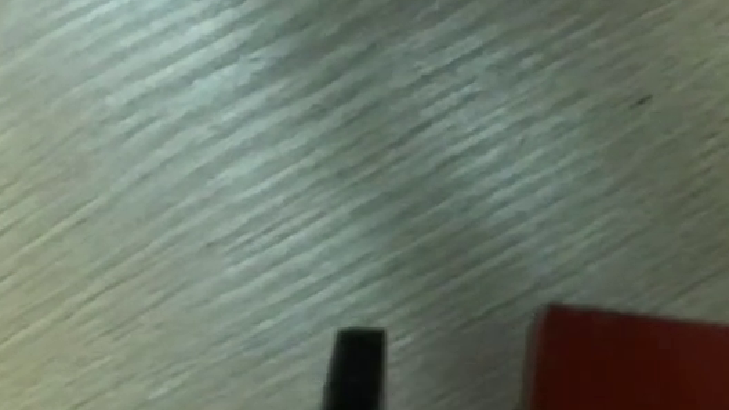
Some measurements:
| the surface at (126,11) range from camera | 25.3 cm |
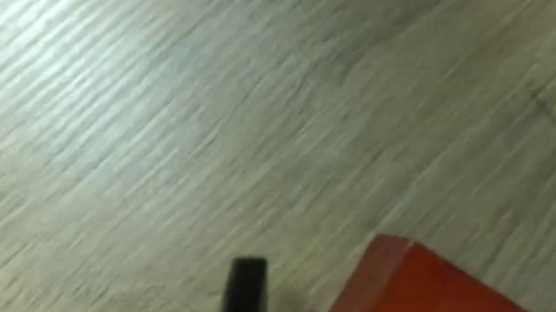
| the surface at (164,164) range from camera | 20.3 cm |
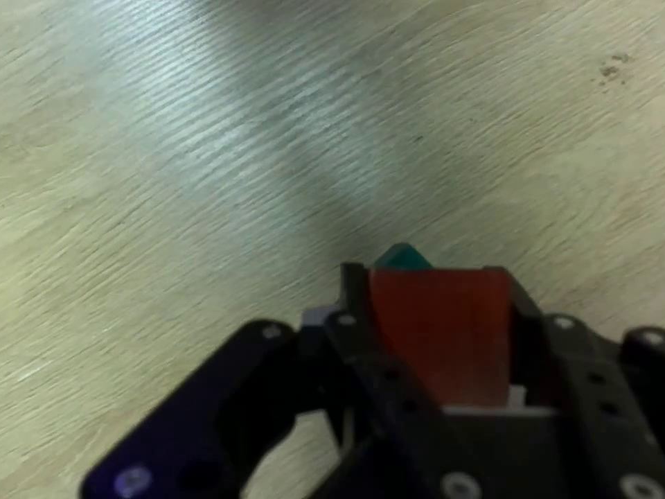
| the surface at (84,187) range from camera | 27.3 cm |
